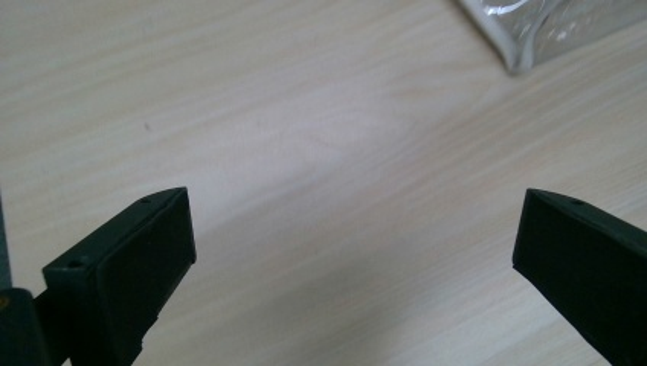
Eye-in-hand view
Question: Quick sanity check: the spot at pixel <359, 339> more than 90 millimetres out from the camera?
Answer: yes

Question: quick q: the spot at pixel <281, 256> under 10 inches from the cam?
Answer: yes

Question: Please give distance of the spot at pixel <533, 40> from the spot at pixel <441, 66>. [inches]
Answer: about 2.7 inches

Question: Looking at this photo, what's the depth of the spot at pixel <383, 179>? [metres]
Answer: about 0.196 metres

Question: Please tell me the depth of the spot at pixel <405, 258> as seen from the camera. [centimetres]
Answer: about 18.2 centimetres

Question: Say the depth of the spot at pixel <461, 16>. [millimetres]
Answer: about 234 millimetres

